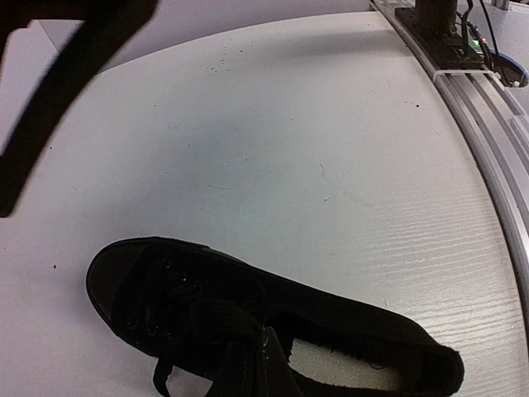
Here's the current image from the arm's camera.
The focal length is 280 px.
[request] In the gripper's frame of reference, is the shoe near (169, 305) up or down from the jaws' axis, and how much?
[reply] Down: 3.9 centimetres.
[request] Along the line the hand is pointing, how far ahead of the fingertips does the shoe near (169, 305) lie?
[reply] Roughly 4.7 centimetres.
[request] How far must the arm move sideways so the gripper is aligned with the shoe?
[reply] Left: 5.3 centimetres.
